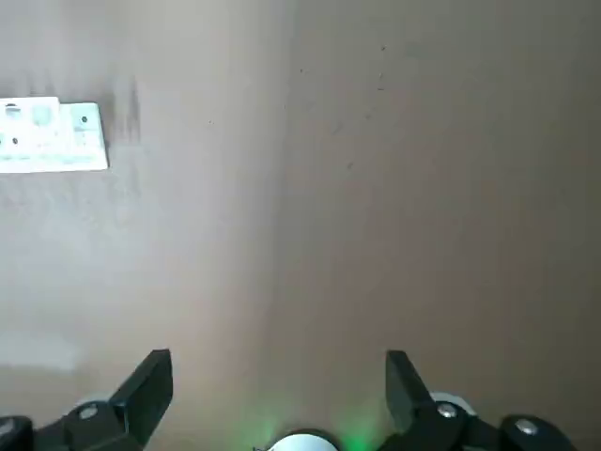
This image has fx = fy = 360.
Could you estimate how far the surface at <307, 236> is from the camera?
roughly 59.1 centimetres
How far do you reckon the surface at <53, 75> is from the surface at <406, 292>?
roughly 64.8 centimetres
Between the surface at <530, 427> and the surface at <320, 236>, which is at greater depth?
the surface at <320, 236>
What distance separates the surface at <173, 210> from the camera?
roughly 58.9 centimetres
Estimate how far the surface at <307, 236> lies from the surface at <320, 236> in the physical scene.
roughly 2.1 centimetres
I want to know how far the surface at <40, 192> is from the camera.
roughly 58.8 centimetres
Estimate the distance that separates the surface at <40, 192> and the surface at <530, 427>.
roughly 70.2 centimetres
